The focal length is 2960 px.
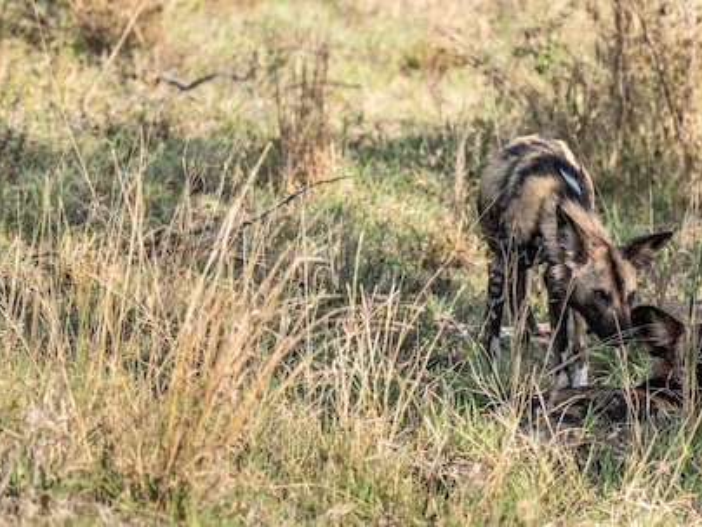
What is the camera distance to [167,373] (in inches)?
335

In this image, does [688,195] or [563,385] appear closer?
[563,385]

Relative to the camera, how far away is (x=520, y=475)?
8296 millimetres

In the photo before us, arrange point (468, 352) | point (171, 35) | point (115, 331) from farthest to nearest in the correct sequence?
point (171, 35)
point (468, 352)
point (115, 331)

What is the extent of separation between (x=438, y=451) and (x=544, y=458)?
322 millimetres

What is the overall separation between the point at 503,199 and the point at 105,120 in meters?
4.16

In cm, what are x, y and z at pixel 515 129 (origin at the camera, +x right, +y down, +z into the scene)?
(89, -73, 1605)

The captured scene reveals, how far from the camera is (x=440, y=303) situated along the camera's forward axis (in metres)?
12.2

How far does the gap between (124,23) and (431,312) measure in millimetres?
6867

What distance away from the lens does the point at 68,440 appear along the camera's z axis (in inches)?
291

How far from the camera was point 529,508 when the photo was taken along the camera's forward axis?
300 inches

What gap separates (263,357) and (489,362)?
2959 millimetres

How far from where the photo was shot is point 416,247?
524 inches

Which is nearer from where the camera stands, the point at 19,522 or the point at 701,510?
the point at 19,522

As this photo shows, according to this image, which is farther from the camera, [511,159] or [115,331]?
[511,159]

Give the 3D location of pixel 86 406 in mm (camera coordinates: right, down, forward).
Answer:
(-691, 371, 7728)

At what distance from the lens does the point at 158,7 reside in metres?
18.7

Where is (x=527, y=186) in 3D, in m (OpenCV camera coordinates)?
(0.70, -0.31, 11.79)

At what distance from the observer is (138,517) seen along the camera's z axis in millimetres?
7220

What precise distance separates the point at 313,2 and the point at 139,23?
3.97 m

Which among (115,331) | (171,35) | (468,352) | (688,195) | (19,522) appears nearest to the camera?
(19,522)

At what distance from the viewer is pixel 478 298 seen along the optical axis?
12733mm

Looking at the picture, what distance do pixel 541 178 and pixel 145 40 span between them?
7.15 meters
